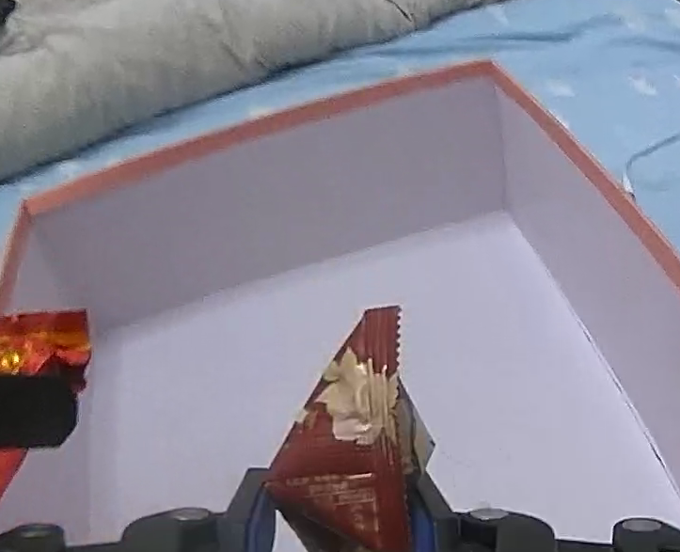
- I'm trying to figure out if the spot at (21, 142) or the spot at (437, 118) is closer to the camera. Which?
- the spot at (437, 118)
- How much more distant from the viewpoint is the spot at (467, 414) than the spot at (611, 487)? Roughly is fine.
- Close to 5 cm.
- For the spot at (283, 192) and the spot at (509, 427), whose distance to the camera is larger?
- The spot at (283, 192) is further away.
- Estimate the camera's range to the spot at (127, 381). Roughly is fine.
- 43 cm, roughly.
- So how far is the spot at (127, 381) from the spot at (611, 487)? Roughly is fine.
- Around 30 cm.
